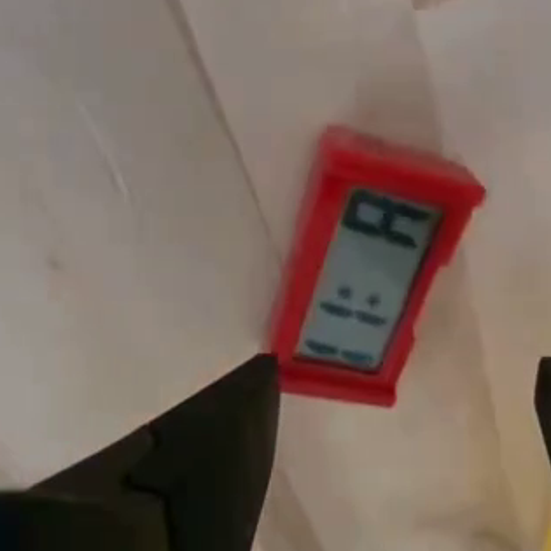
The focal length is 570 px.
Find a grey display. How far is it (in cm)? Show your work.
Location: (387, 226)
Edges: (324, 264), (407, 297)
Size in the image = √((407 − 324)² + (297 − 264)²) = 89 px
True size ≈ 2.1 cm
Depth = focal length × true size ÷ size in the image = 570 × 2.1 ÷ 89 = 13.4 cm
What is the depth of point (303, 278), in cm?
12.9
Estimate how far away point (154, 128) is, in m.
0.120
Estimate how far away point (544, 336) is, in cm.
16.1
